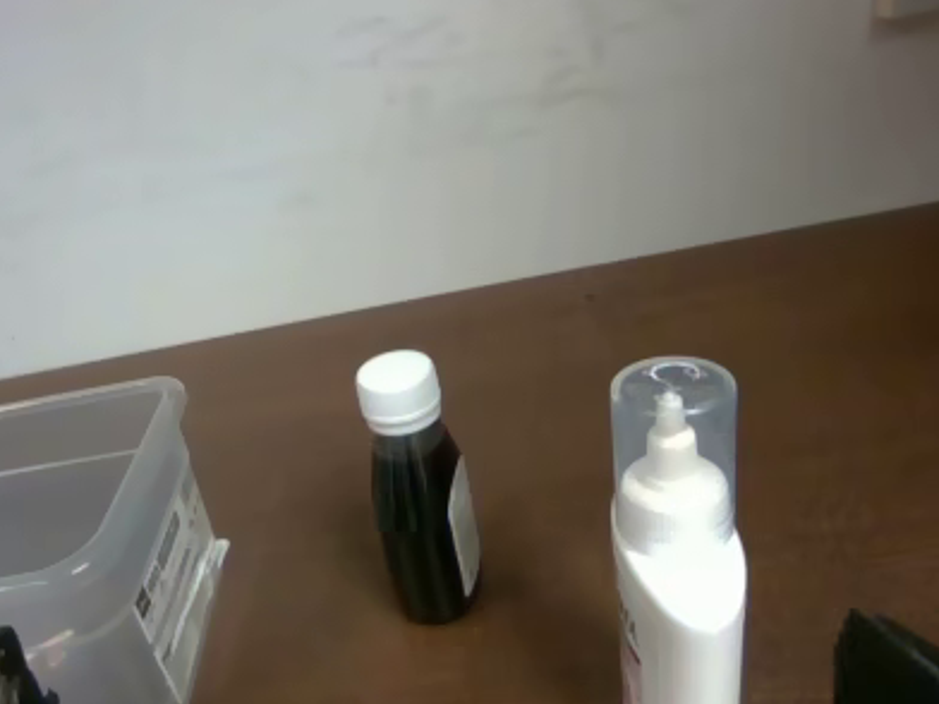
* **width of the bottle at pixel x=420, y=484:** 4.0 cm
